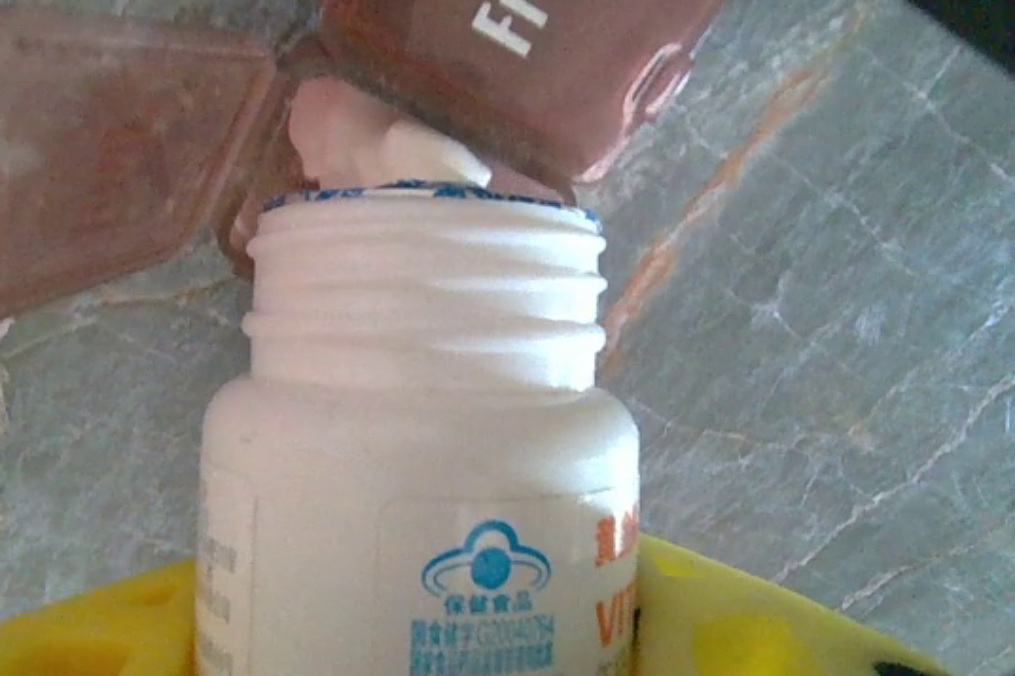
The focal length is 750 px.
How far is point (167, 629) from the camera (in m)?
0.070
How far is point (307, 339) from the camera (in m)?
0.059
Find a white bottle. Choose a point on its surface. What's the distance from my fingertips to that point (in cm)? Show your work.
Where the fingertips would meet: pixel (413, 580), depth: about 9.4 cm
White bottle: pixel (419, 531), depth: about 5.5 cm
Forward = object depth - fingertip depth = 5.5 - 9.4 = -3.9 cm
Right of the fingertips: about 0.0 cm
Down from the fingertips: about -1.8 cm
Total distance = sqrt(forward^2 + right^2 + down^2) = sqrt((-3.9)^2 + 0.0^2 + (-1.8)^2) = 4.3 cm
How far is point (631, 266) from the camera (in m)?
0.122
